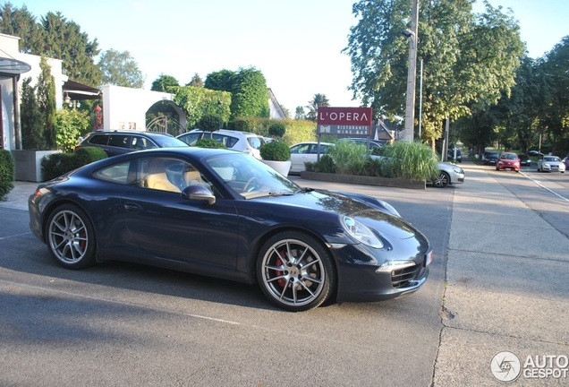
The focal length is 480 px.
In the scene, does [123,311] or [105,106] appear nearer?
[123,311]

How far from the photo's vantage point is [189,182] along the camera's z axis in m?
4.82

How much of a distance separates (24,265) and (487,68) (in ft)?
103

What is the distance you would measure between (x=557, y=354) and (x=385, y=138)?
201 feet

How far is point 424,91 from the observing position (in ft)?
108

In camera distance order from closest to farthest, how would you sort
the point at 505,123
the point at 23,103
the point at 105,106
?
the point at 23,103 < the point at 105,106 < the point at 505,123

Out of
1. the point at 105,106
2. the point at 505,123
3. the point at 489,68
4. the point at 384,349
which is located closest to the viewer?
the point at 384,349

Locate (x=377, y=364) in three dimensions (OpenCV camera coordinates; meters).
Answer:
(0.66, 1.20, 3.36)

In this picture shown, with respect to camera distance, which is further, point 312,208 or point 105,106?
point 105,106

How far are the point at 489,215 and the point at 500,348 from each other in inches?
295

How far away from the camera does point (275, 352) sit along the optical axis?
11.4ft

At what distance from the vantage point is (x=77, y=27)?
66.4 m

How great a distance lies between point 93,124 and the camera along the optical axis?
24641 mm

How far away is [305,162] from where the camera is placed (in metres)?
19.1

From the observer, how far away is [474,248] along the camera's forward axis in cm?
709

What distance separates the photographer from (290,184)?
5500 millimetres

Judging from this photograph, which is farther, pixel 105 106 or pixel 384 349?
pixel 105 106

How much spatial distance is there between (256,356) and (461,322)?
1944mm

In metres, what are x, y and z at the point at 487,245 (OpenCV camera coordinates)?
(3.12, 0.80, 7.31)

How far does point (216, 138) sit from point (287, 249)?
13.3 metres

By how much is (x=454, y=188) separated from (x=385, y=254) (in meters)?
14.3

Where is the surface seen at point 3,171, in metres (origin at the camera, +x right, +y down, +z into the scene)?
(-5.36, -0.42, 9.05)

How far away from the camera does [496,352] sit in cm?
361
